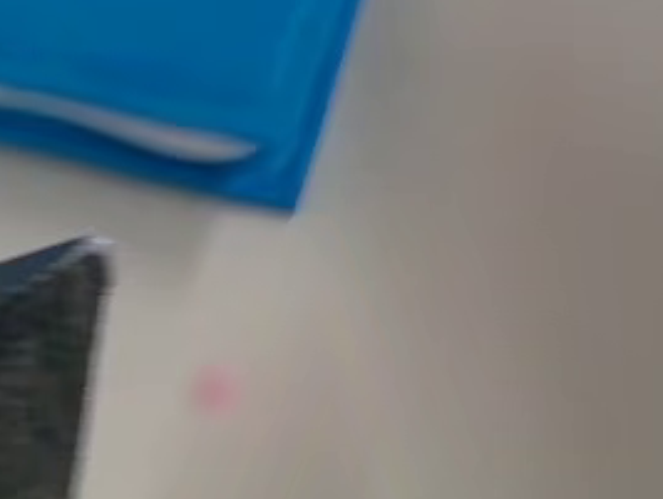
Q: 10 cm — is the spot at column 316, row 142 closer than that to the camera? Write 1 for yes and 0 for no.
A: 0
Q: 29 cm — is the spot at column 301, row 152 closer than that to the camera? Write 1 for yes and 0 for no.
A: 1
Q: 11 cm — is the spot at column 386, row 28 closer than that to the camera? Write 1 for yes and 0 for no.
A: 0
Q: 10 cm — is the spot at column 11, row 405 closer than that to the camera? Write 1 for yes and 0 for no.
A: 1
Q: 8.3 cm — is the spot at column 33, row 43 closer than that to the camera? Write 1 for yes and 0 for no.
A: 0
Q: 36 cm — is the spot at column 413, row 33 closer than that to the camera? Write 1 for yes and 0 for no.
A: 1
